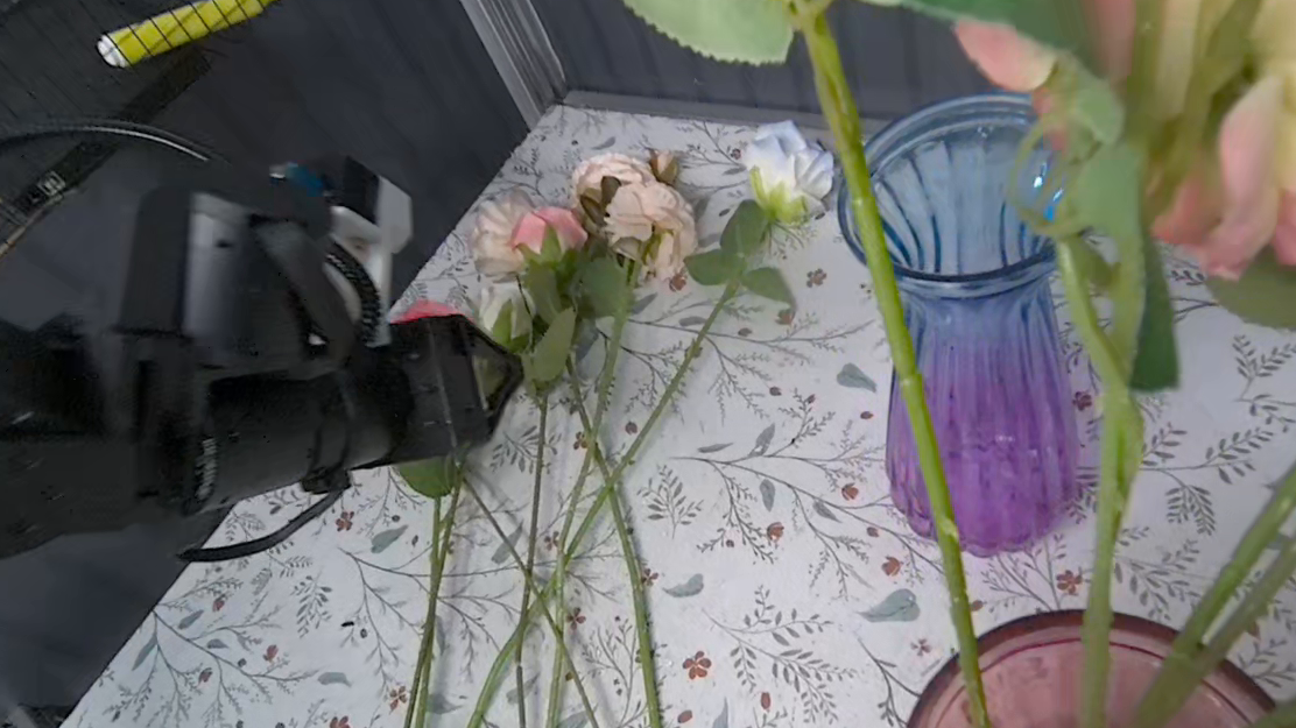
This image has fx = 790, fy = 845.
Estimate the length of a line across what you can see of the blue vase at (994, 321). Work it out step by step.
True size ≈ 22.0 cm
Edge pixels: (946, 101), (1041, 537)
Size in the image = √((1041 − 946)² + (537 − 101)²) = 446 px
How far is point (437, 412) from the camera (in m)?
0.389
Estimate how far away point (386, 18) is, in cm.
73.8
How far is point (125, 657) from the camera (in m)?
0.627
